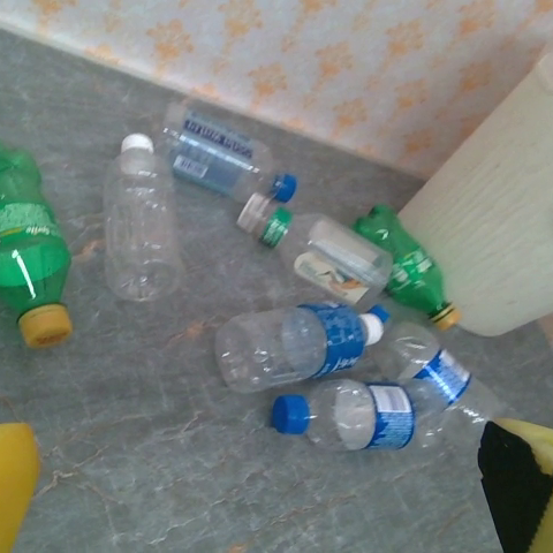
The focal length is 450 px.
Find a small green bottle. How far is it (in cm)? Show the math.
Pixel: (404, 271)
Opposite edges: (366, 215), (445, 325)
Apparent span = √((445 − 366)² + (325 − 215)²) = 135 px
Physical span ≈ 15.4 cm
Distance = focal length × physical span ÷ apparent span = 450 × 15.4 ÷ 135 = 51.3 cm
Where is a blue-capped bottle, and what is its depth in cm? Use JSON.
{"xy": [358, 415], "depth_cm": 35.5}
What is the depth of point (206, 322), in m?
0.401
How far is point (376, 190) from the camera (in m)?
0.670
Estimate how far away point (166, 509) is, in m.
0.301
